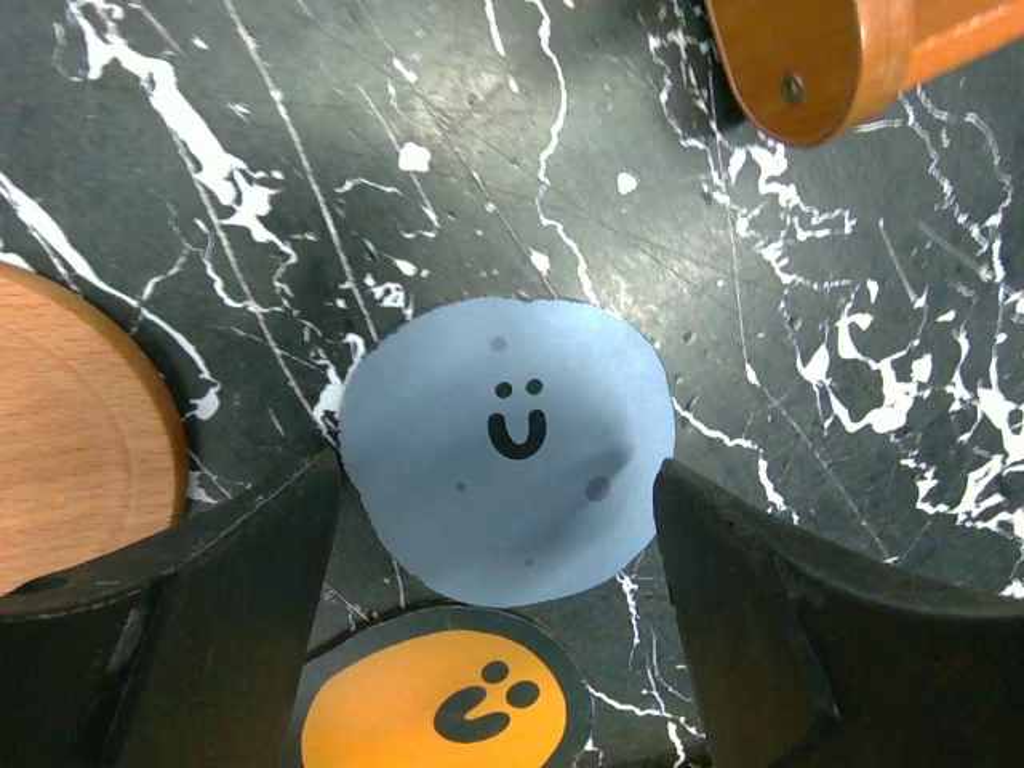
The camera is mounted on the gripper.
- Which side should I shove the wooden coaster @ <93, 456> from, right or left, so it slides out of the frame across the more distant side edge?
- Left
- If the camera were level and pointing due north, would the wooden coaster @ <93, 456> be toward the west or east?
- West
